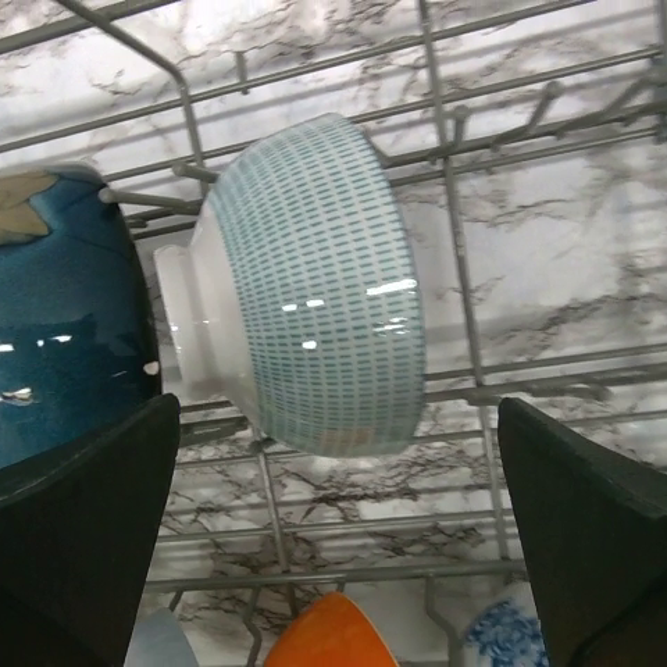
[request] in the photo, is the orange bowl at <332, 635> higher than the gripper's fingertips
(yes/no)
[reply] no
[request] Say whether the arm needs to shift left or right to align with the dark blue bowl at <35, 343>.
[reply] left
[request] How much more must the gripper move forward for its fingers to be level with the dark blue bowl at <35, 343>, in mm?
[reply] around 16 millimetres
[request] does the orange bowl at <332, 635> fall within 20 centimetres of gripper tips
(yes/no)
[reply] yes
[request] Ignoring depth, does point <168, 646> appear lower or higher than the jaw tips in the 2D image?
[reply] lower
